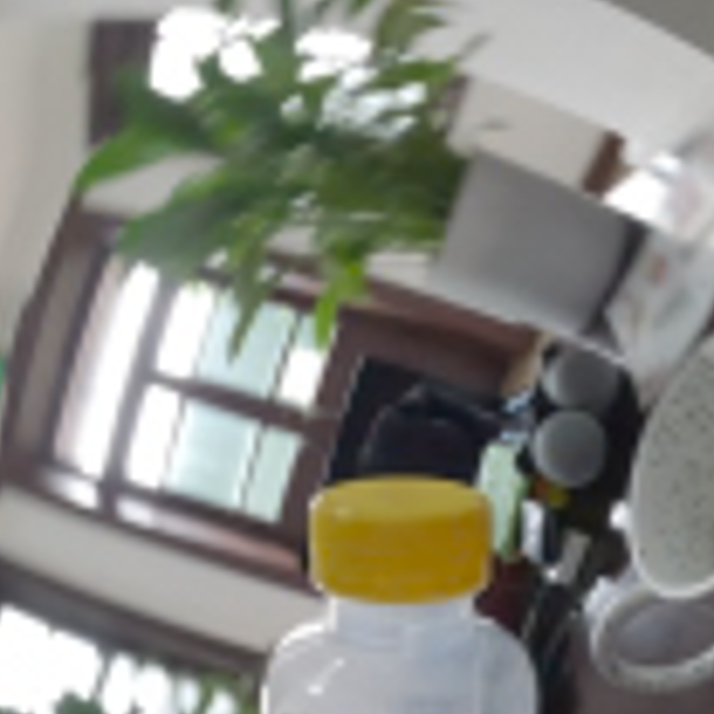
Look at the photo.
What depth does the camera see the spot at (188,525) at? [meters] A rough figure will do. 3.4
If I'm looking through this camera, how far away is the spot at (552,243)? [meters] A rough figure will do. 0.5
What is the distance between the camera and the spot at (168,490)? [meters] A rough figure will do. 3.6
